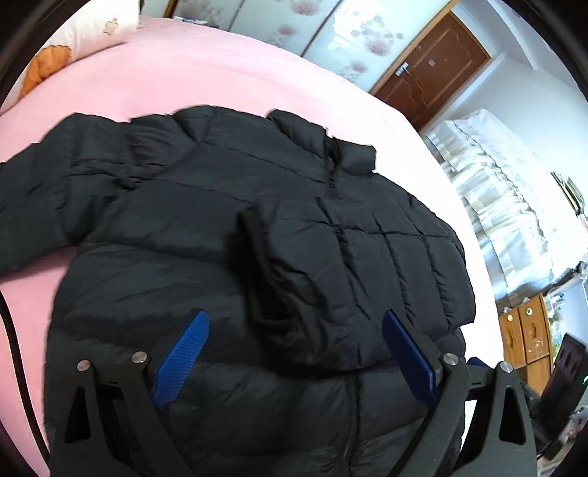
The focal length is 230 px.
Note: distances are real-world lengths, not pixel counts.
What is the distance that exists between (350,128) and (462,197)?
3.449 feet

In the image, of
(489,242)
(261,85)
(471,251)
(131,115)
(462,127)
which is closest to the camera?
(131,115)

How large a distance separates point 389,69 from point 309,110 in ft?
5.573

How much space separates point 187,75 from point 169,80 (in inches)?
2.21

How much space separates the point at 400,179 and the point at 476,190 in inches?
39.06

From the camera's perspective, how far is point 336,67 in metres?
1.441

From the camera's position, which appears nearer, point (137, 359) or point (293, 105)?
point (137, 359)

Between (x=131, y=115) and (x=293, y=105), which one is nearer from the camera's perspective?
(x=131, y=115)

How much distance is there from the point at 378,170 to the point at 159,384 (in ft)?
1.823

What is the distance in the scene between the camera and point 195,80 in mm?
366

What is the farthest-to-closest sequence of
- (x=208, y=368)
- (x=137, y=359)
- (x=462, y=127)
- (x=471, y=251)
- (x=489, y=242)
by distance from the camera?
1. (x=462, y=127)
2. (x=489, y=242)
3. (x=471, y=251)
4. (x=208, y=368)
5. (x=137, y=359)

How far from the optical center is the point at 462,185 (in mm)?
1129

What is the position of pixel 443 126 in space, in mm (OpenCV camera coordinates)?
(1264, -1041, 1400)

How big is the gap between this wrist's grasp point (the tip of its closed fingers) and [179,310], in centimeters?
8.2

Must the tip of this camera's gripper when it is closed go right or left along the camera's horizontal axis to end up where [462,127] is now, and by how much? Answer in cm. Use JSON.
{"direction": "right", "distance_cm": 138.4}

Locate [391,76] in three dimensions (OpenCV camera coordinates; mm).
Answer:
(1111, -1968, 1833)

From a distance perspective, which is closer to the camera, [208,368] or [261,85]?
[208,368]

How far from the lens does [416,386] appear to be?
7.1 centimetres

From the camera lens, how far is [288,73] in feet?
2.137

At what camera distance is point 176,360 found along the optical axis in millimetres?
74

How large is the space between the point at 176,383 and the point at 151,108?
0.402 m

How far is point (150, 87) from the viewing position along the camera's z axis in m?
0.295

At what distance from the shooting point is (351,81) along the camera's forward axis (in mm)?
1545

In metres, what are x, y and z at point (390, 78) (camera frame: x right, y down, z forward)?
(1.096, -1.958, 1.864)

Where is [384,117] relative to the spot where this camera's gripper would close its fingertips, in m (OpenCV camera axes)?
(0.439, -0.676, 0.771)

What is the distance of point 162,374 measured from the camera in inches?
2.37

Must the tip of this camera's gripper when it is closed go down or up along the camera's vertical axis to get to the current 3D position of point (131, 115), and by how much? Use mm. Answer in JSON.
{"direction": "up", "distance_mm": 250}
